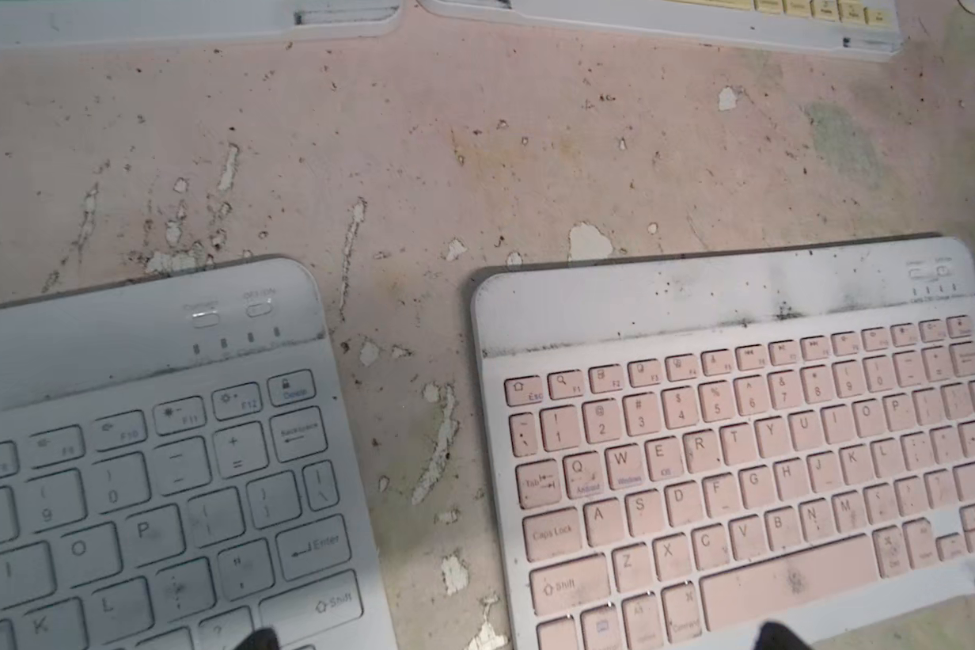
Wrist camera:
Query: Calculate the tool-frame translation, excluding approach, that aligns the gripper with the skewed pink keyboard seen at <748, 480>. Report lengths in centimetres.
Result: right by 9.0 / down by 6.4
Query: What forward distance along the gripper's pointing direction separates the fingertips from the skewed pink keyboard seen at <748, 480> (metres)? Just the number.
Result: 0.100
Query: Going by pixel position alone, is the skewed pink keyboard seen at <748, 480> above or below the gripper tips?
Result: above
